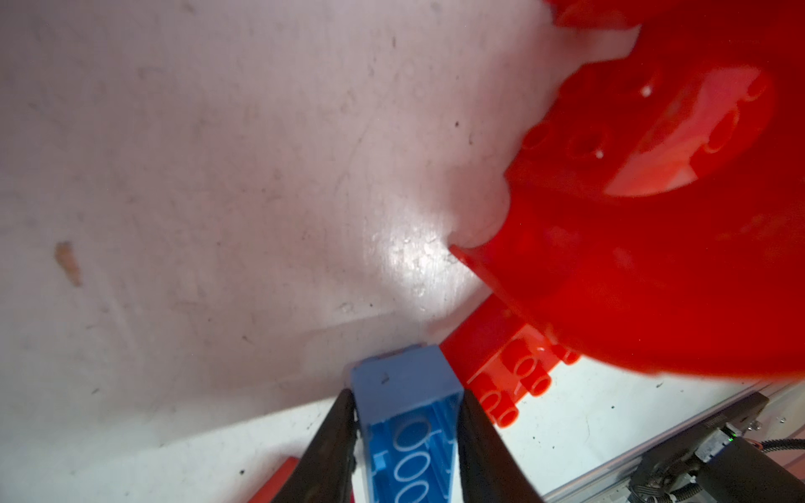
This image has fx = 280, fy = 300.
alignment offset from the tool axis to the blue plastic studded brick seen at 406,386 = 1 mm right and 12 mm up
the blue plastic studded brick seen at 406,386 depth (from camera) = 88 mm
